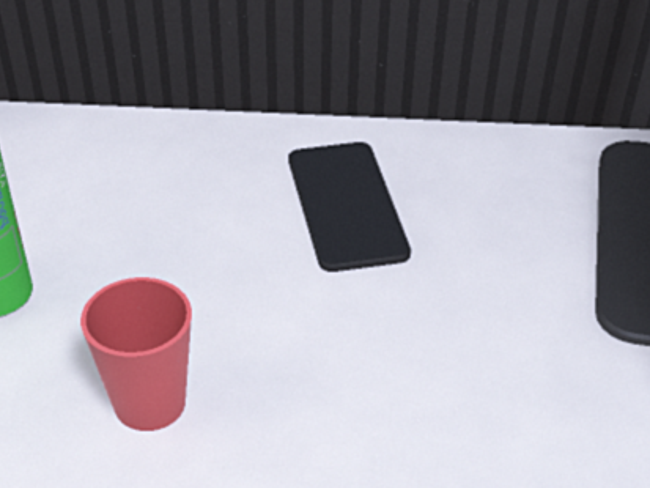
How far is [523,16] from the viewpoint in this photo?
1.254m

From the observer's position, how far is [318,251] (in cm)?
79.2

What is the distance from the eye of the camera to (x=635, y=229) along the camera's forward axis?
811mm

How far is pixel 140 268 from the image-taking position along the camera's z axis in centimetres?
78.8

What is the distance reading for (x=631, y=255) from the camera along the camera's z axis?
31.09 inches

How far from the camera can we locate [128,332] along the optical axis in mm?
682

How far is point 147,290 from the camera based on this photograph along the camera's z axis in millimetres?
667

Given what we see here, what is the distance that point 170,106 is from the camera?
1.364 m
